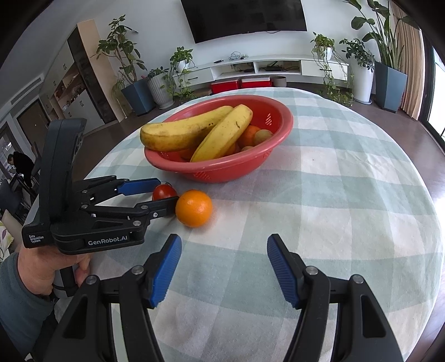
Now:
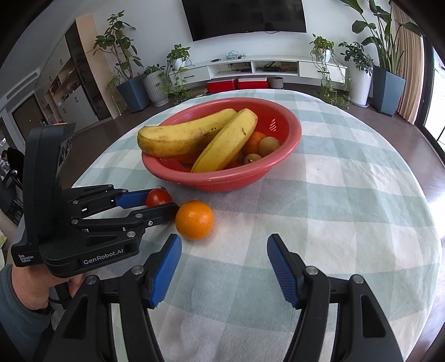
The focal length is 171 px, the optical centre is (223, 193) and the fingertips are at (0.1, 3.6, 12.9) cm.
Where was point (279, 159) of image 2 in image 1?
[269, 146]
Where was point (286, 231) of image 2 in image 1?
[280, 217]
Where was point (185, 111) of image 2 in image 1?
[186, 110]
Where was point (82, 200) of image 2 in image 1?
[90, 189]
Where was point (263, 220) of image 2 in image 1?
[257, 208]
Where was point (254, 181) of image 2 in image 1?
[250, 172]
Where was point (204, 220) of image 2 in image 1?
[202, 208]
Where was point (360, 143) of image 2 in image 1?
[357, 135]
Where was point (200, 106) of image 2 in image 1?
[200, 105]
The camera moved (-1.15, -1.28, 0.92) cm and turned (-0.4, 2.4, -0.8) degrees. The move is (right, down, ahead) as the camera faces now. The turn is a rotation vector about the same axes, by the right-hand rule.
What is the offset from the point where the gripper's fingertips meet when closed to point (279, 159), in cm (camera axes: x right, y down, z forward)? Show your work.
Same point in image 1: (269, 146)
Lens distortion: small
Without the rotation = (269, 146) rotated by (0.4, -2.4, 0.8) degrees = (262, 146)
Shift in x = 262 - 279 = -17 px
Pixels from centre = 262 - 223 = 39 px
Depth = (focal length × move right - pixels from centre × move ahead) / shift = (171 × (-1.15) - 39 × 0.92) / (-17) = (-196.65 - 35.88) / (-17) = -232.53 / (-17) = 13.7 cm
Right of the camera ≈ 4.8 cm
Down from the camera ≈ -2.9 cm
Offset = (right, down, depth) - fingertips = (4.8, -2.9, 13.7) - (0.1, 3.6, 12.9) = (4.7, -6.5, 0.8) cm
If I closed now, would that point be between the fingertips? no
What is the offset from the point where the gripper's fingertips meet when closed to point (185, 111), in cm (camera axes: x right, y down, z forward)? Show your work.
Same point in image 1: (186, 110)
Lens distortion: too large to triangulate
Depth ≈ 24.8 cm
Right of the camera ≈ -6.1 cm
Down from the camera ≈ -13.3 cm
Offset = (right, down, depth) - fingertips = (-6.1, -13.3, 24.8) - (0.1, 3.6, 12.9) = (-6.2, -16.9, 11.9) cm
If I closed now, would that point be between the fingertips? no
